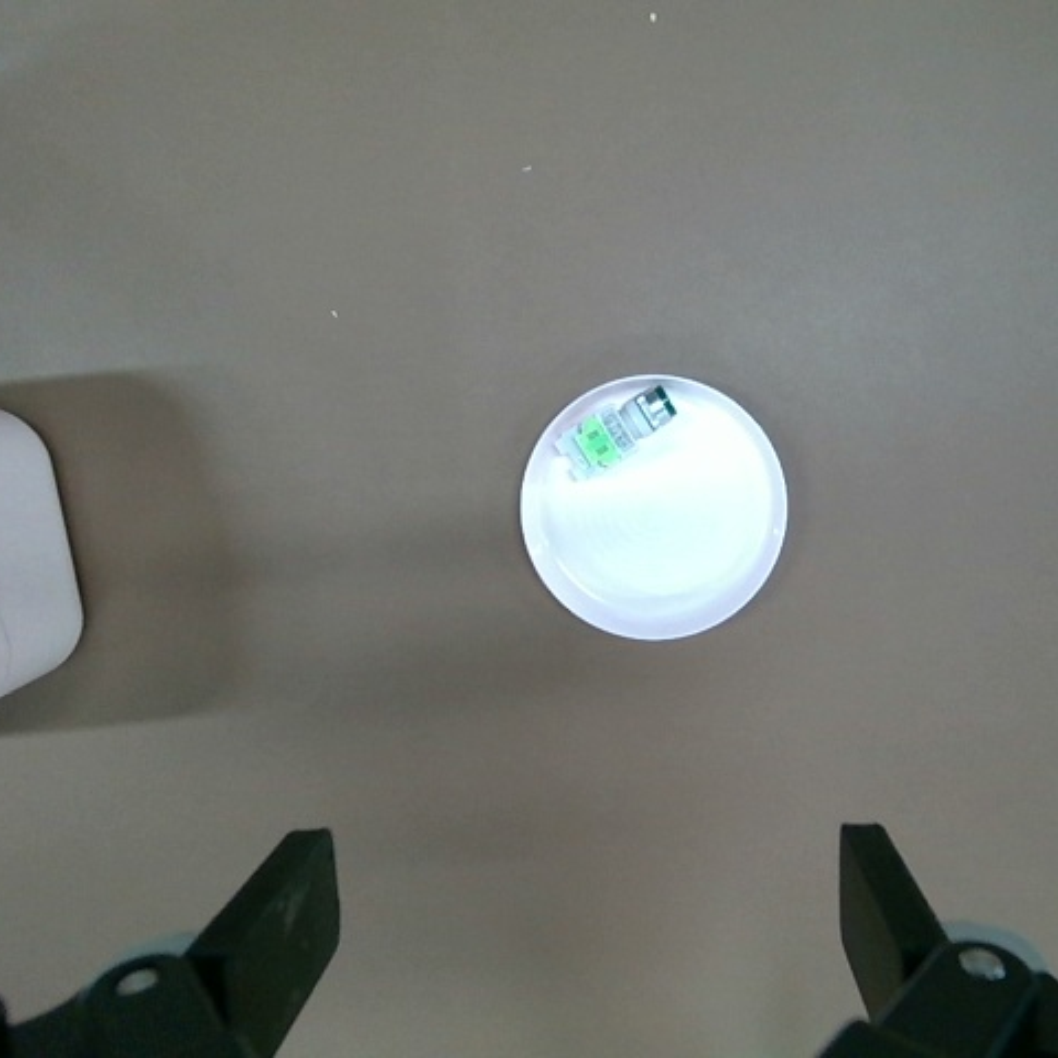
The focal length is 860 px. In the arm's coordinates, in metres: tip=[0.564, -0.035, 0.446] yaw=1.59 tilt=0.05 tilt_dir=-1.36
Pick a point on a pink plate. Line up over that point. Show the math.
Pink plate: pixel (673, 563)
Where the gripper would land: (656, 536)
Offset right in the picture ≈ 0.013 m
Offset up in the picture ≈ -0.019 m
Picture right, in the arm's axes = (cos(yaw), sin(yaw)) = (cos(1.59), sin(1.59)) = (-0.019, 1.000)
Picture up, in the arm's axes = (-sin(yaw), cos(yaw)) = (-1.000, -0.019)
Move = offset right * picture right + offset up * picture up = 0.013 * (-0.019, 1.000) + (-0.019) * (-1.000, -0.019) = (0.019, 0.013) m
Goal = tip + move = (0.564, -0.035) + (0.019, 0.013) = (0.583, -0.022) m
Length of the move = sqrt(0.019^2 + 0.013^2) = 0.023 m
Already lined up (within 0.02 m)? 0.023 >= 0.02, so no
